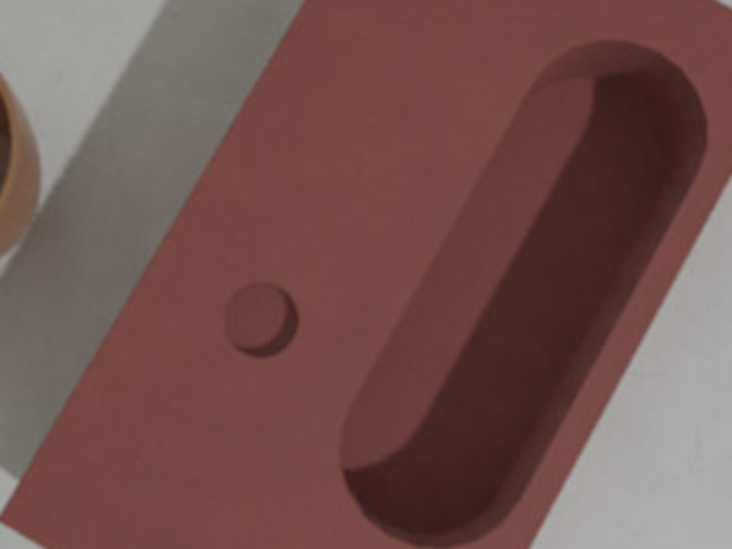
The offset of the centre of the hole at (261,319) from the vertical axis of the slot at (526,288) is 0.063 m.
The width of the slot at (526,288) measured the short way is 0.045 m.
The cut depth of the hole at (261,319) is 0.005 m.
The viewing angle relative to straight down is 7°.
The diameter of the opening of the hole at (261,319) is 0.018 m.
